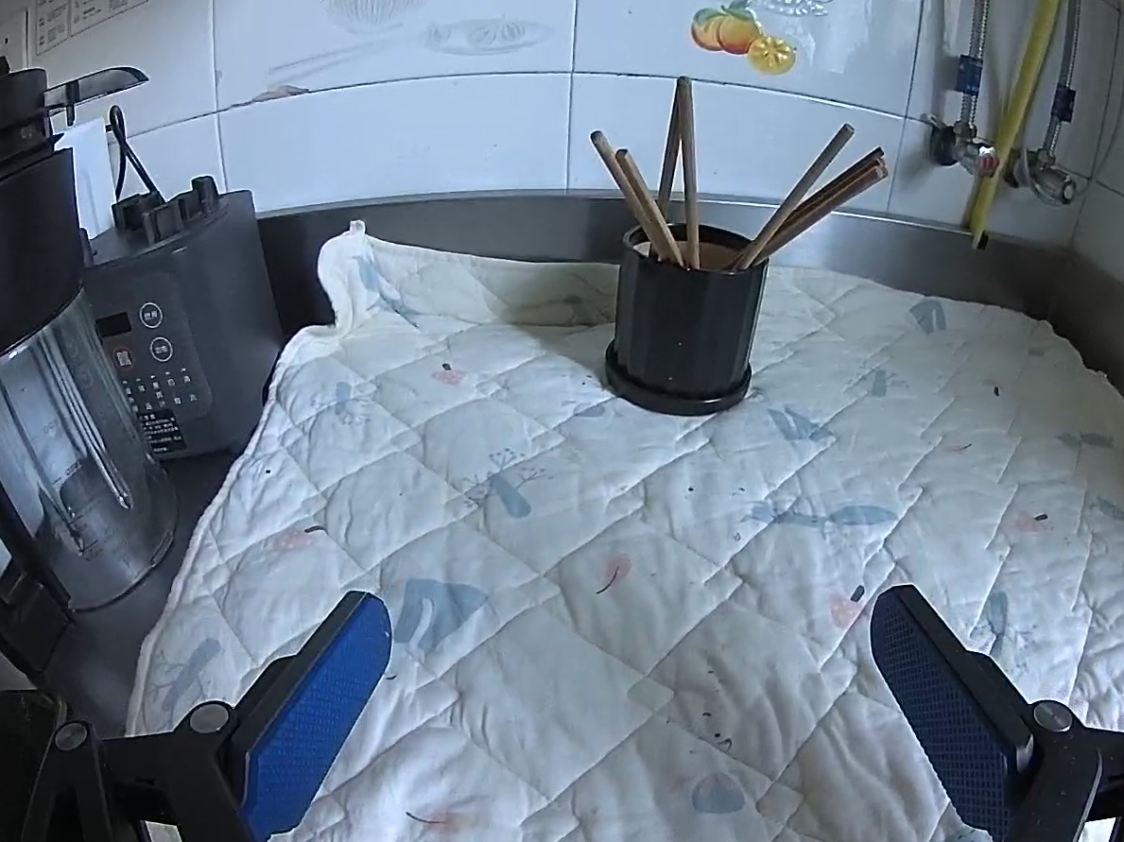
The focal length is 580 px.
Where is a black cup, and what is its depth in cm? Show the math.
Position in the image: (682, 348)
Edge pixels: (617, 309), (753, 329)
Apparent span = √((753 − 617)² + (329 − 309)²) = 137 px
Real span ≈ 9.6 cm
Distance = focal length × real span ÷ apparent span = 580 × 9.6 ÷ 137 = 40.6 cm
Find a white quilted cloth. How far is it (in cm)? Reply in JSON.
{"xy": [634, 757], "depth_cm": 21.1}
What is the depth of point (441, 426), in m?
0.38
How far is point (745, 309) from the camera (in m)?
0.38
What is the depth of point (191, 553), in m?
0.27
